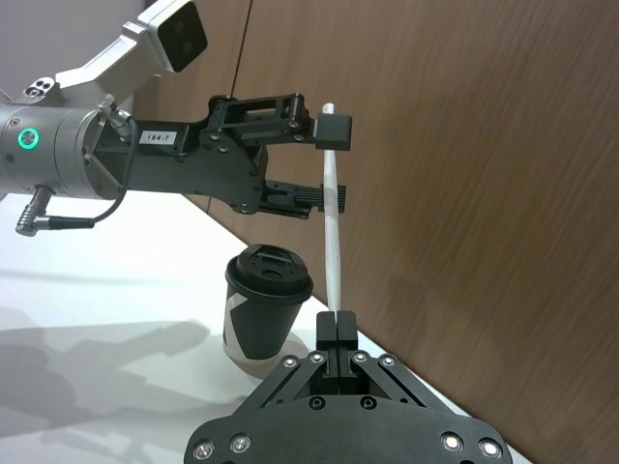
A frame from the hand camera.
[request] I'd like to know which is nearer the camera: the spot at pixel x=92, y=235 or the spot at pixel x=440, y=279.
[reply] spot at pixel x=440, y=279
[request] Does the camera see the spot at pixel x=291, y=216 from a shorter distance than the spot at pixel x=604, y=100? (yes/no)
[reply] Yes.
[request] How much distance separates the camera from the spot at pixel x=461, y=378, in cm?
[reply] 43.3
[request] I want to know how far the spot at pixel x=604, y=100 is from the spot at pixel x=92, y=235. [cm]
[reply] 62.0
